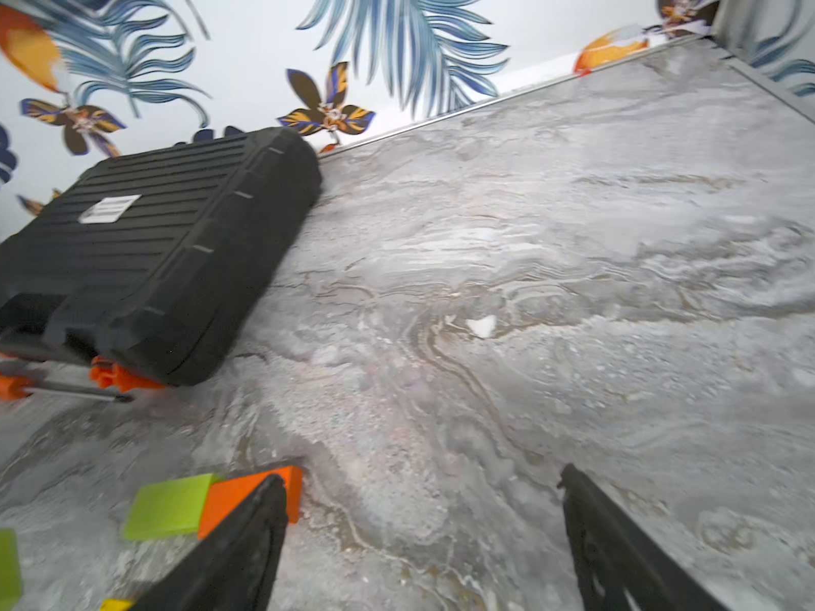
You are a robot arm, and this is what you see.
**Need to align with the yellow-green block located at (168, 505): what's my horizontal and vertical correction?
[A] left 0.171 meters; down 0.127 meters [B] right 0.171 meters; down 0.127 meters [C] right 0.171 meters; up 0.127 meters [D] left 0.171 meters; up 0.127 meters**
A

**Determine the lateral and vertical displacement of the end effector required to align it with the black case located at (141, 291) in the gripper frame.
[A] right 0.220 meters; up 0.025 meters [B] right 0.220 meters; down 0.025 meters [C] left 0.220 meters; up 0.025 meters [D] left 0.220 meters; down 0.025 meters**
D

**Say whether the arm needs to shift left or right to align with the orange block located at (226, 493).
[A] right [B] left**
B

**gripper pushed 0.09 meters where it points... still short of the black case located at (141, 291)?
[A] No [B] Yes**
B

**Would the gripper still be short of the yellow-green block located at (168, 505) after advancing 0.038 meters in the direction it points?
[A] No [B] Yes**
B

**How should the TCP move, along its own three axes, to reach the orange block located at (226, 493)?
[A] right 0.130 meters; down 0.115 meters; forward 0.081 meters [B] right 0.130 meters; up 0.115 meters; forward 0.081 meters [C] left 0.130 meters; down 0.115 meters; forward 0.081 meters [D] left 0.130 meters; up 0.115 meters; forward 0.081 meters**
C

